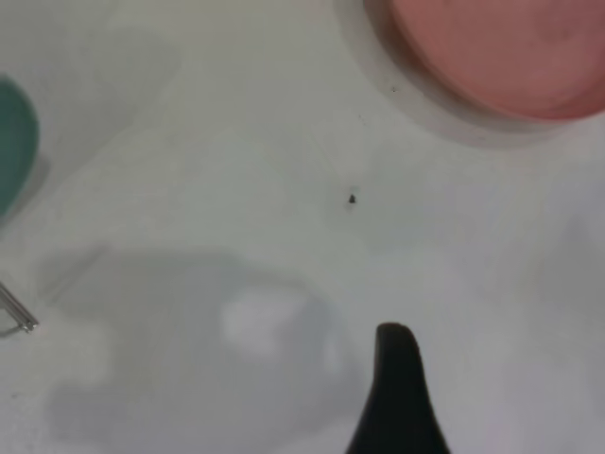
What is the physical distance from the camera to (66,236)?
278 mm

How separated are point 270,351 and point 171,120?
0.425 ft

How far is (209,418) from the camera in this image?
28.9 cm

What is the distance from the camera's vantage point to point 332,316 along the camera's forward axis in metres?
0.312

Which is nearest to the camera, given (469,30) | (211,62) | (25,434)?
(25,434)

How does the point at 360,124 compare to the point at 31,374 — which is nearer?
the point at 31,374

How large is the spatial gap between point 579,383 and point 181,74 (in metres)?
0.293

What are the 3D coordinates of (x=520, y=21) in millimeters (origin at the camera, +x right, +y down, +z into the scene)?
(133, -134, 368)

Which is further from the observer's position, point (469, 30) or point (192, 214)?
point (469, 30)

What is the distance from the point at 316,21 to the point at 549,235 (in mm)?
190

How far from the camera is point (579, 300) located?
0.360 m

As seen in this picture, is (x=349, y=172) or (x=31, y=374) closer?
(x=31, y=374)

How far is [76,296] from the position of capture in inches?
10.87

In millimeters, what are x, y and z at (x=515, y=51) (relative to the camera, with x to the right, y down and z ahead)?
(129, -114, 364)

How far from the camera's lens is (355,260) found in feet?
1.049

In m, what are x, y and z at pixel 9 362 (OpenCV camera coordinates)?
(-0.136, 0.058, 0.265)

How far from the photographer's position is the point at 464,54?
0.352m

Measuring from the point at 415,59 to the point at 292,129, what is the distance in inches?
3.53

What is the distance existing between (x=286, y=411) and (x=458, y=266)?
12.8 centimetres

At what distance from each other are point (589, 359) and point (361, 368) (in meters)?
0.150

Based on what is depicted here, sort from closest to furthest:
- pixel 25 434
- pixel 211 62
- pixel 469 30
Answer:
pixel 25 434, pixel 211 62, pixel 469 30

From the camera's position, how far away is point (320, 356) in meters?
0.308

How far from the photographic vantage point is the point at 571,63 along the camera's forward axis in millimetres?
376
